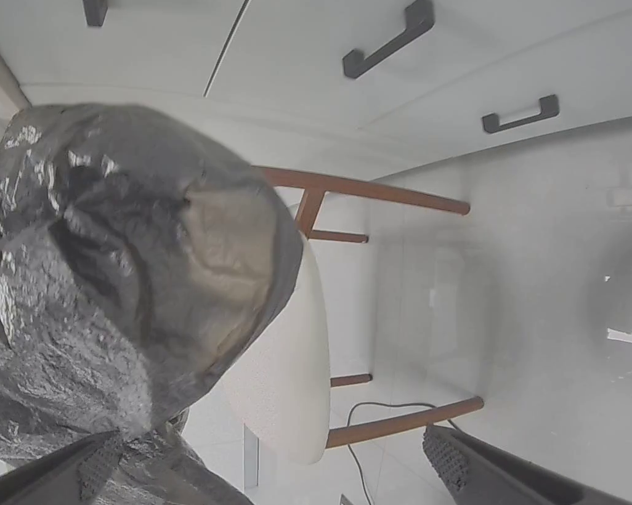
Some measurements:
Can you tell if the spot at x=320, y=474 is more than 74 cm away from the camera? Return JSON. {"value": true}
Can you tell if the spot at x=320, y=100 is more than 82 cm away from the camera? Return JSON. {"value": false}
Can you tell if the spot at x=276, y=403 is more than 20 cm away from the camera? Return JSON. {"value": true}
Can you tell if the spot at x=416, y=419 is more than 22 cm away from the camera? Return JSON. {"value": true}
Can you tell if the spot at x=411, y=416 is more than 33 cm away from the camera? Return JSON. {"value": true}
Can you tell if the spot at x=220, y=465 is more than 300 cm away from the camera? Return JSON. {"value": false}
